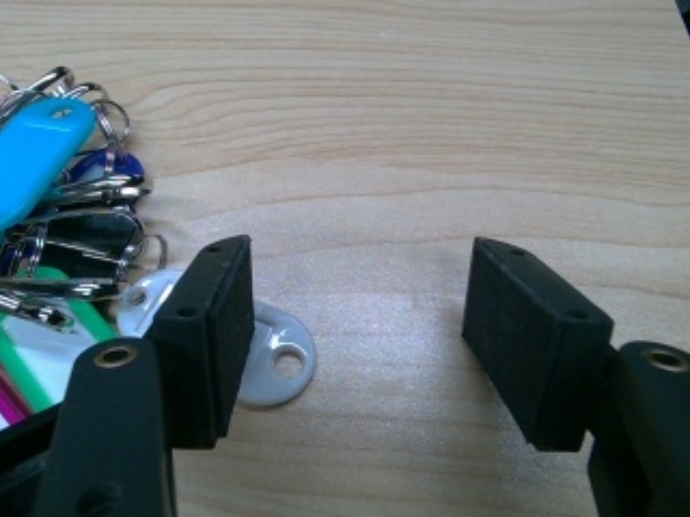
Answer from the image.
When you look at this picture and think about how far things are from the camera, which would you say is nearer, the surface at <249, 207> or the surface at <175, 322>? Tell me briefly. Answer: It's the surface at <175, 322>.
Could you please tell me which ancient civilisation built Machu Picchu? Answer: The Inca
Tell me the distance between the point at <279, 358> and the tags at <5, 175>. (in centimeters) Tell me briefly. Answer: I get 7.7cm.
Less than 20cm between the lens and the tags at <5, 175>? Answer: Yes
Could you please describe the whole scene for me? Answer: A pair of black gripper jaws is held open over a light table. On the left is a pile of colourful plastic tags with metal rings and clips, and a pale grey piece with a hole lies partly behind the left jaw. The rest of the table in view is mostly clear.
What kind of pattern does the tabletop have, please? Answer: The tabletop has a wavy wood-grain pattern.
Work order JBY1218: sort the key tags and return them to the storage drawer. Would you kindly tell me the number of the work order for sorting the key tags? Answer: The work order number is JBY1218.
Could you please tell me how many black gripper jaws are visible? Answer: There are two black gripper jaws visible.
